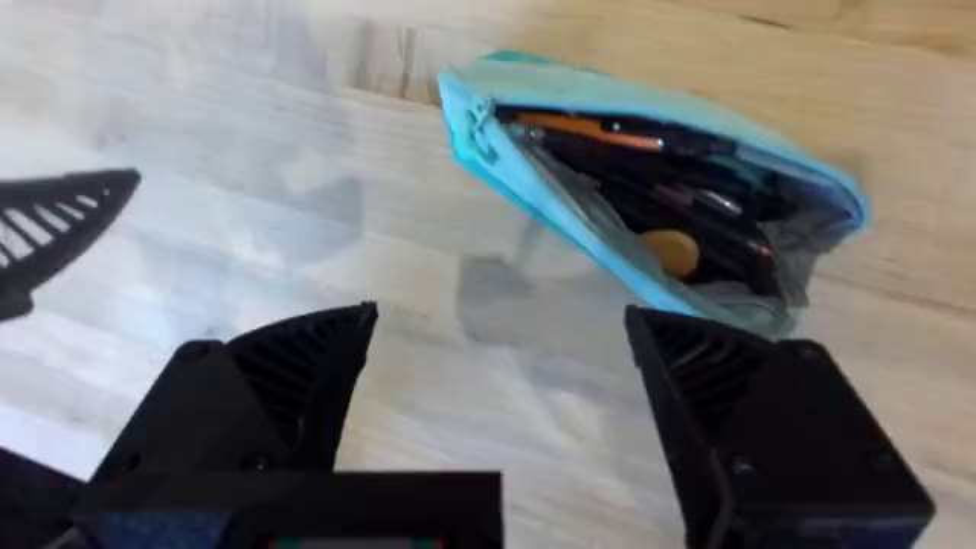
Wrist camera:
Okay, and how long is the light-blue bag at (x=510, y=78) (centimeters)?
22.1 cm
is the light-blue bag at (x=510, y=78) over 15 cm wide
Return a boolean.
false
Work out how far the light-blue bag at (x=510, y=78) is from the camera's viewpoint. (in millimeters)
284 mm
